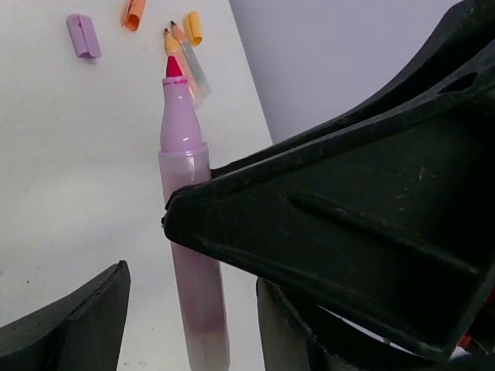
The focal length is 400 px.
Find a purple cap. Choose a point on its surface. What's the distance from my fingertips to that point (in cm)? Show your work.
Where the fingertips would meet: pixel (192, 274), depth: about 14.9 cm
Purple cap: pixel (79, 24), depth: about 38.1 cm
Ahead = object depth - fingertip depth = 38.1 - 14.9 = 23.2 cm
Right of the fingertips: about -11.8 cm
Down from the fingertips: about -21.2 cm
Total distance = sqrt(ahead^2 + right^2 + down^2) = sqrt(23.2^2 + (-11.8)^2 + (-21.2)^2) = 33.6 cm
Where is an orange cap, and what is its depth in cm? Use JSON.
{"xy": [133, 13], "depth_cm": 44.0}
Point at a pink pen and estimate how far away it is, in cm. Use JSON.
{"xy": [183, 150], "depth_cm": 11.1}
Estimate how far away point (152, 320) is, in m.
0.40
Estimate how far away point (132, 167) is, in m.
0.42
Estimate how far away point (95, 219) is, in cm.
37.2
